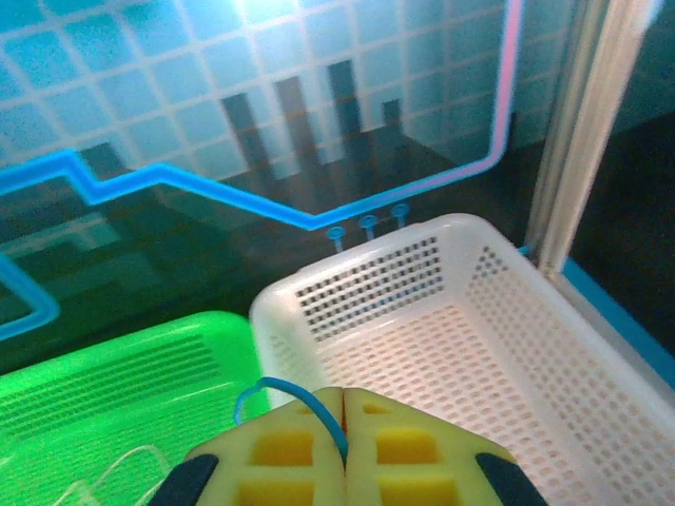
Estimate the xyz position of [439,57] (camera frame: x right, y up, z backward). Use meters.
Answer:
(0.083, 0.166, -0.340)

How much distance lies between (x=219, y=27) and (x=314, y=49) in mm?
69

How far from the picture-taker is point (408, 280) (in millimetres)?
473

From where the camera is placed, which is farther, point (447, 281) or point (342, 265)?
point (447, 281)

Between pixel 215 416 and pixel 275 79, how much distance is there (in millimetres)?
349

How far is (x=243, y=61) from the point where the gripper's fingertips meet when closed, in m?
0.280

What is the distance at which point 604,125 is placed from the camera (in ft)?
1.288

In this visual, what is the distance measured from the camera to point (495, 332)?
0.446m

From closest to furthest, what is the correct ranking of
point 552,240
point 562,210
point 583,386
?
point 583,386, point 562,210, point 552,240

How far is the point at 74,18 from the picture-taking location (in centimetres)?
25.3

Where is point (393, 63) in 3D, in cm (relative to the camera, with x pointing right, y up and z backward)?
(4.4, 15.7, -33.3)

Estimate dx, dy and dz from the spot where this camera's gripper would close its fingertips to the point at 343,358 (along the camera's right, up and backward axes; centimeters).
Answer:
(0.3, -8.1, -37.6)

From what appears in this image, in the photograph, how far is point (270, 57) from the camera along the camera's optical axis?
0.991 ft

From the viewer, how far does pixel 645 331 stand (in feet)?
1.475

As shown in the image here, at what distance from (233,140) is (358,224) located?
16.0 cm

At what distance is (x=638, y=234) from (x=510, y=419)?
22.6cm

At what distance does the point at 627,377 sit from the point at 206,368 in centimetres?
39.7

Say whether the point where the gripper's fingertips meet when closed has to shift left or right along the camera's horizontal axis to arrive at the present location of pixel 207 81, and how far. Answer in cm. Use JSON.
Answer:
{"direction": "left", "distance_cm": 9.8}

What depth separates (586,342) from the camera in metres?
0.336

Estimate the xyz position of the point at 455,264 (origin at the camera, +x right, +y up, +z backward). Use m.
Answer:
(0.132, -0.008, -0.471)

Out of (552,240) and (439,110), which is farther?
(552,240)

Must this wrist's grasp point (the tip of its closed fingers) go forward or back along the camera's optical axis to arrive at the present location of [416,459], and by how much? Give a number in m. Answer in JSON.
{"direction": "back", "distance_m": 0.019}

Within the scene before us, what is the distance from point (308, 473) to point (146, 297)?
40.8 centimetres

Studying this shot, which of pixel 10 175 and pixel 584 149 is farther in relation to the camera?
pixel 584 149

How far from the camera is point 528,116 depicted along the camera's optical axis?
1.340ft

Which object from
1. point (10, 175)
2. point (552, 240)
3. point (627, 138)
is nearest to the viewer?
point (10, 175)

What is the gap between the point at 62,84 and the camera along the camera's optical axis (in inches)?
10.80
